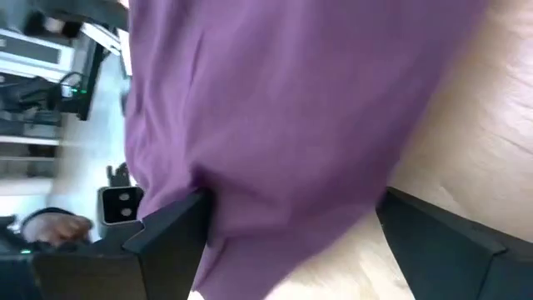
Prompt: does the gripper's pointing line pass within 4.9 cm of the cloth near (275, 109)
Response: yes

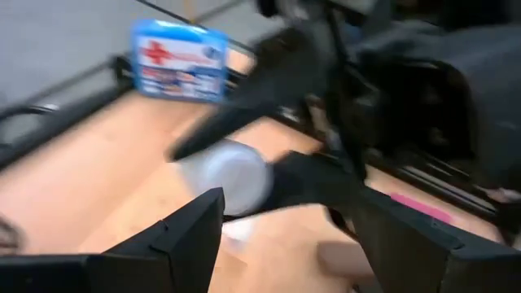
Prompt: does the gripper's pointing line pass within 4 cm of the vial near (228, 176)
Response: yes

